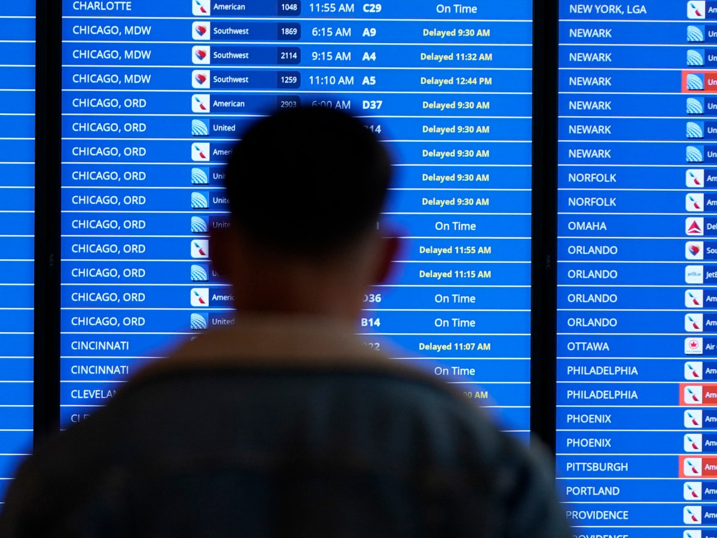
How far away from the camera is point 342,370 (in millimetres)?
2226

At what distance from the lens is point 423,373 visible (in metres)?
2.27

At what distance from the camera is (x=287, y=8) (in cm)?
509

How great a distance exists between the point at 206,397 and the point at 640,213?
9.81 ft

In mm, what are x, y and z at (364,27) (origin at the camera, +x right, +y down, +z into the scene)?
(12, -488, 5071)

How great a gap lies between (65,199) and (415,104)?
2.40 feet

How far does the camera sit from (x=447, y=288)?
5.05 m

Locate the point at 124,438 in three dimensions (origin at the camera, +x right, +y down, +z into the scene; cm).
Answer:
(-21, 15, 221)

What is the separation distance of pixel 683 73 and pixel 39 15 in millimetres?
1310

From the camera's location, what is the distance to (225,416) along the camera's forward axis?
7.21ft

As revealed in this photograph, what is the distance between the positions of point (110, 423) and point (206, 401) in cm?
10

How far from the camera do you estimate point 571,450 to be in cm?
505

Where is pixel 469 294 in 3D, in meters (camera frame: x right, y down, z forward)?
(0.22, 0.05, 5.06)

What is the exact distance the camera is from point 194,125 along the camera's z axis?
16.5 feet

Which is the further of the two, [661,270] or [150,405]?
[661,270]

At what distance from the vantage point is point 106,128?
16.5 ft

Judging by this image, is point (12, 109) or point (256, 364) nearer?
point (256, 364)

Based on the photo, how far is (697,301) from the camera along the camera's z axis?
511 cm

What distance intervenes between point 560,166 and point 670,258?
0.97 feet

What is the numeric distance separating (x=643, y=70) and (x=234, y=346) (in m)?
2.99

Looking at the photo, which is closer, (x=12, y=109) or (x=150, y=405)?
(x=150, y=405)
